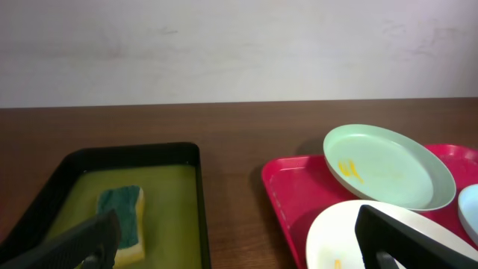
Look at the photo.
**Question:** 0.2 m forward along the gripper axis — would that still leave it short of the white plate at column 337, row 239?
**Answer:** No.

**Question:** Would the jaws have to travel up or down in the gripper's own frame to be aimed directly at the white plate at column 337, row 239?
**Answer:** Down.

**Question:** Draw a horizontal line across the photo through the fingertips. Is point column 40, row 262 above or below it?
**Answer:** Below.

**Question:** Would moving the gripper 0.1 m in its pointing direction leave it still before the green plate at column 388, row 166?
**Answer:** Yes.

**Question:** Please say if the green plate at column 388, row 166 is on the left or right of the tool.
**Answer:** Right.

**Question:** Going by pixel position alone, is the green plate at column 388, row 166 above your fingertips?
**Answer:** Yes.

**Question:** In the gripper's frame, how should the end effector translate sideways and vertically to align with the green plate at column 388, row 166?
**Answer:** Right 0.249 m, then down 0.150 m.

